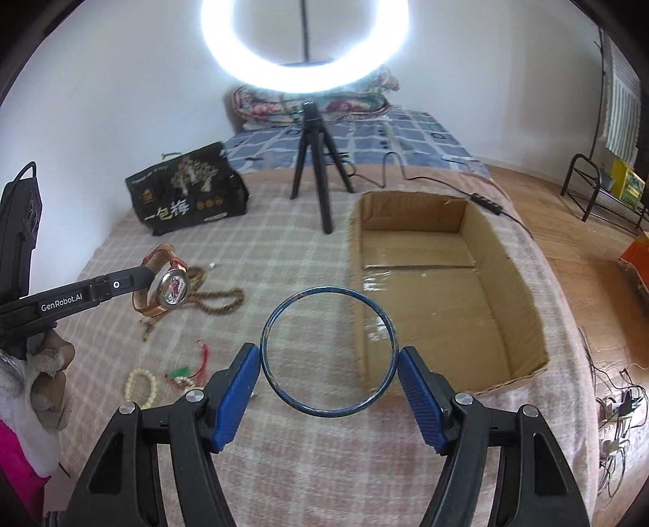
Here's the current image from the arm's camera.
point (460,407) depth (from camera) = 6 centimeters
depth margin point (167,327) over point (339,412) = 17 centimeters
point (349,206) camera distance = 42 centimeters
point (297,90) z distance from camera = 26 centimeters
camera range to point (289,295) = 30 centimeters
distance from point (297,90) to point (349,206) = 22 centimeters
